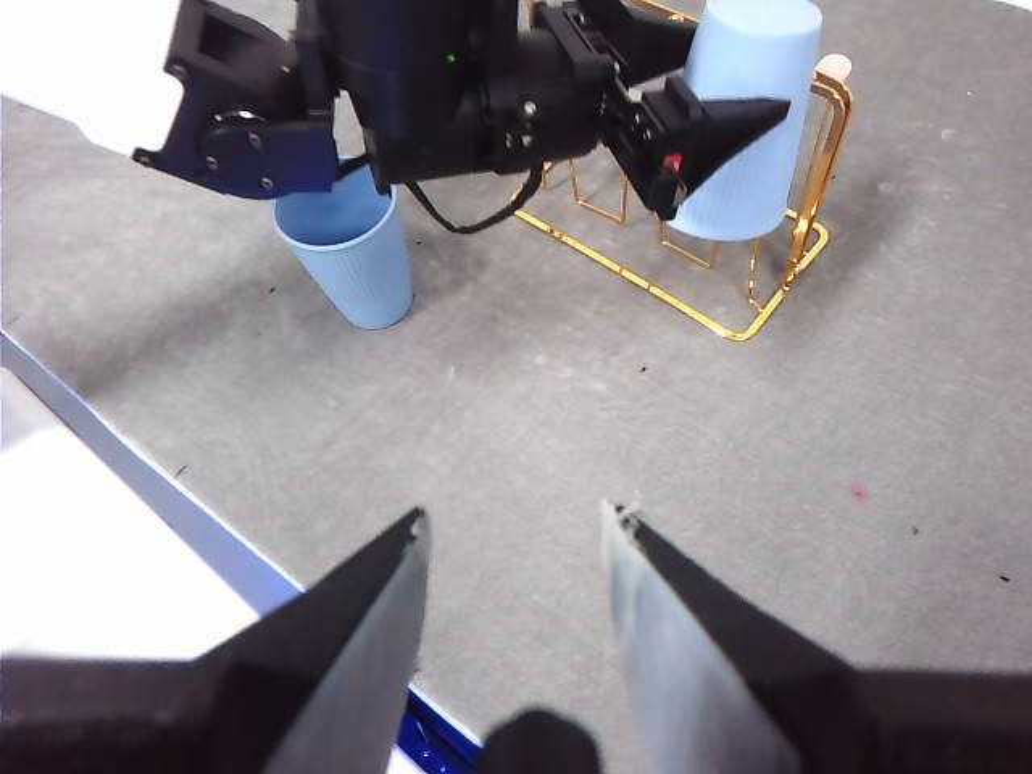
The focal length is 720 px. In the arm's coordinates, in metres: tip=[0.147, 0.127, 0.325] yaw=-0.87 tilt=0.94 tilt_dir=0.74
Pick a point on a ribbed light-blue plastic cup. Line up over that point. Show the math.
Ribbed light-blue plastic cup: pixel (345, 262)
Spot straight below the gripper: (556, 744)
Offset right in the image ≈ -0.129 m
Offset up in the image ≈ 0.269 m
Image right, in the arm's axes = (cos(yaw), sin(yaw)) = (cos(-0.87), sin(-0.87)) = (0.645, -0.764)
Image up, in the arm's axes = (-sin(yaw), cos(yaw)) = (0.764, 0.645)
Move = offset right × image right + offset up × image up = -0.129 × (0.645, -0.764) + 0.269 × (0.764, 0.645) = (0.122, 0.272) m
Target = tip + move = (0.147, 0.127) + (0.122, 0.272) = (0.269, 0.399) m
Distance to move = √(0.122² + 0.272²) = 0.298 m
Lined up before the move (within 0.02 m)? 0.298 ≥ 0.02, so no
